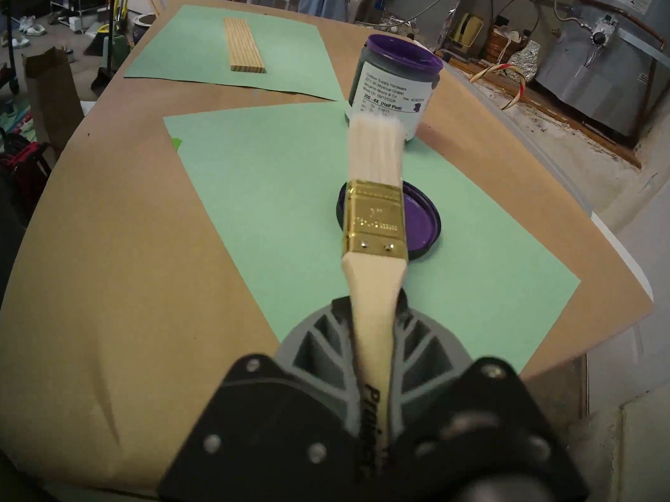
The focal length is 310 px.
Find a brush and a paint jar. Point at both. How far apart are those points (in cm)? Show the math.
Brush: pixel (376, 253), depth ≈ 12.6 cm
Paint jar: pixel (395, 79), depth ≈ 24.0 cm
Difference across the image ≈ 12.7 cm
Depth difference = 24.0 − 12.6 = 11.4 cm
Distance = √(difference across the image² + depth difference²) = √(12.7² + 11.4²) = 17.1 cm
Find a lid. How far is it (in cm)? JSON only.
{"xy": [423, 224], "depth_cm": 21.2}
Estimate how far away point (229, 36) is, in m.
0.364
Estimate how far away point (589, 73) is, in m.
1.215
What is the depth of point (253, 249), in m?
0.165
